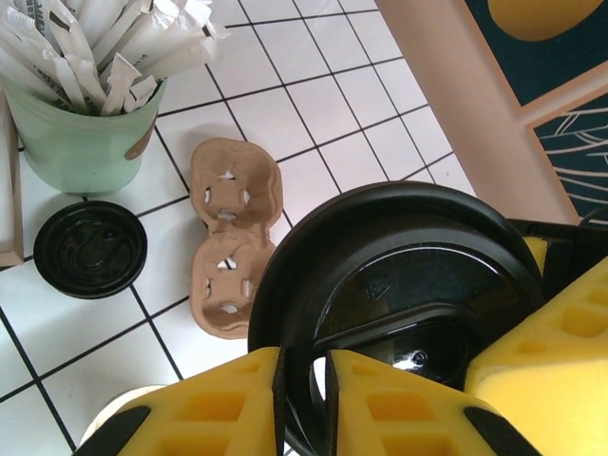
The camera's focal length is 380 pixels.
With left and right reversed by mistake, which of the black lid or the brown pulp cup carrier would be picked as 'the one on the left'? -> the black lid
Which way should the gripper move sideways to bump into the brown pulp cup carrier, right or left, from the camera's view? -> left
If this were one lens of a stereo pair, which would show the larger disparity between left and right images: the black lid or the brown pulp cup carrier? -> the black lid
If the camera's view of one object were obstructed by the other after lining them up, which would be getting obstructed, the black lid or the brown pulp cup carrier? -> the brown pulp cup carrier
